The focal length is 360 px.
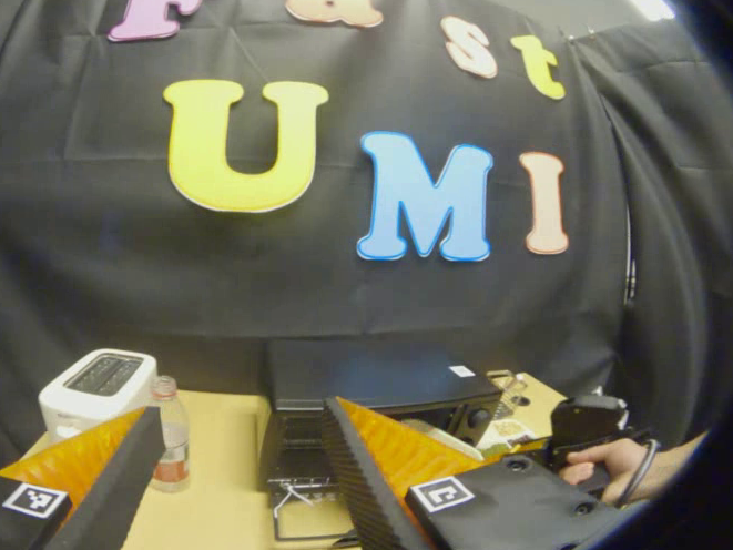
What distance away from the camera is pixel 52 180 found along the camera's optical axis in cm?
50.0

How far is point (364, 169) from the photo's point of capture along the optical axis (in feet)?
2.50

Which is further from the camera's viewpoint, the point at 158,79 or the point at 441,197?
the point at 441,197

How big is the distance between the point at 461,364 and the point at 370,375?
18.7cm

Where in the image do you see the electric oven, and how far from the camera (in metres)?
[376, 396], 0.467 metres

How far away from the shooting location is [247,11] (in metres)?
0.61

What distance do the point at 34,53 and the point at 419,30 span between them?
1.03 m

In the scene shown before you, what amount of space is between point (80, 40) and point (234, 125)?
49.8 centimetres

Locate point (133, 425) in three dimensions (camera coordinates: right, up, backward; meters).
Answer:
(-0.081, -0.068, -0.101)

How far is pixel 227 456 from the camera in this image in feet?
1.66

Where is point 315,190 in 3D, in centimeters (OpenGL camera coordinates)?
(-10.2, 20.3, -72.6)

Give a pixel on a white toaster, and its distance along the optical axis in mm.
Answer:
[98,388], 367 mm

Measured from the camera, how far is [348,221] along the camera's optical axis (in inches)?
30.15

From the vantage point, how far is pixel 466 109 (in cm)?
83.7

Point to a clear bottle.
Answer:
(170, 437)

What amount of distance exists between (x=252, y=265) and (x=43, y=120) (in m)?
0.63

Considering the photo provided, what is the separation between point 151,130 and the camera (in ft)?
1.90

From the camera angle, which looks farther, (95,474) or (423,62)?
(423,62)

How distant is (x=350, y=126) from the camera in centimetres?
74.1
